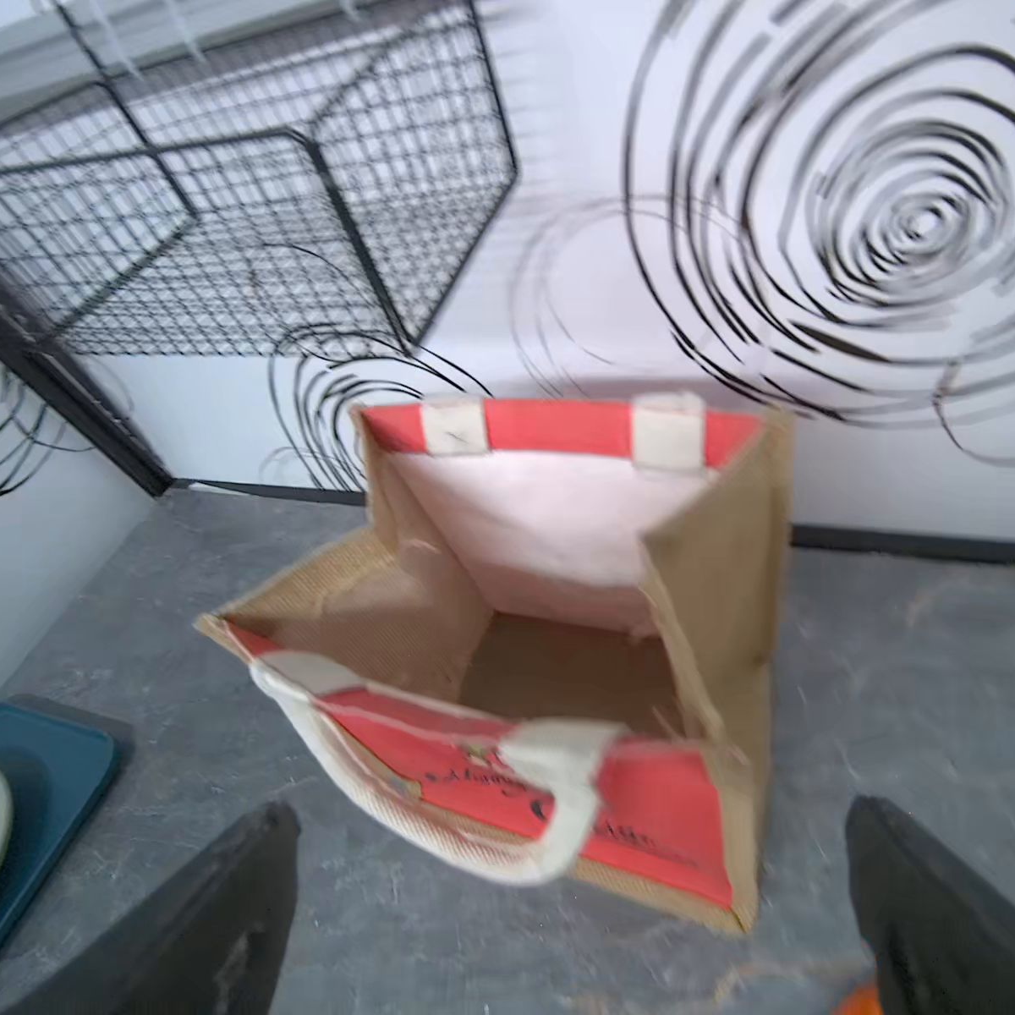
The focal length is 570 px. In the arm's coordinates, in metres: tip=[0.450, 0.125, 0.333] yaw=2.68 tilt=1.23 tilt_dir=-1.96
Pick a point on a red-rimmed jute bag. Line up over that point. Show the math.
Red-rimmed jute bag: pixel (508, 661)
Where the gripper would land: (686, 1010)
Error right in the picture ≈ -0.120 m
Error up in the picture ≈ 0.208 m
Picture right, in the arm's axes = (cos(yaw), sin(yaw)) = (cos(2.68), sin(2.68)) = (-0.895, 0.445)
Picture up, in the arm's axes = (-sin(yaw), cos(yaw)) = (-0.445, -0.895)
Move = error right × picture right + error up × picture up = -0.120 × (-0.895, 0.445) + 0.208 × (-0.445, -0.895) = (0.015, -0.240) m
Target = tip + move = (0.450, 0.125) + (0.015, -0.240) = (0.465, -0.115) m
Distance to move = √(0.015² + (-0.240)²) = 0.240 m
Lined up before moving (within 0.02 m)? 0.240 ≥ 0.02, so no
